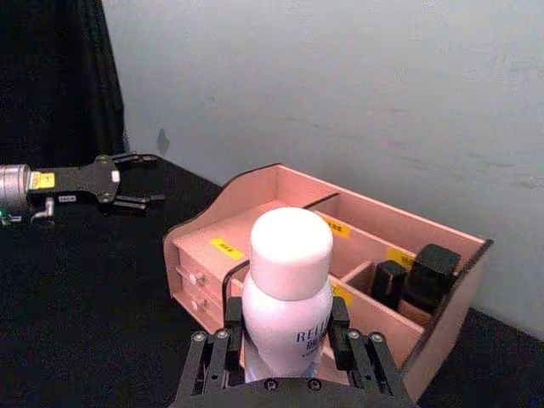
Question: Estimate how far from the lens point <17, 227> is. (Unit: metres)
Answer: Around 0.554m.

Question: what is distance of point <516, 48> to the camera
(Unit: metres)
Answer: Around 0.325m.

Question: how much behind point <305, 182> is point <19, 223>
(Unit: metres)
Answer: Around 0.121m.

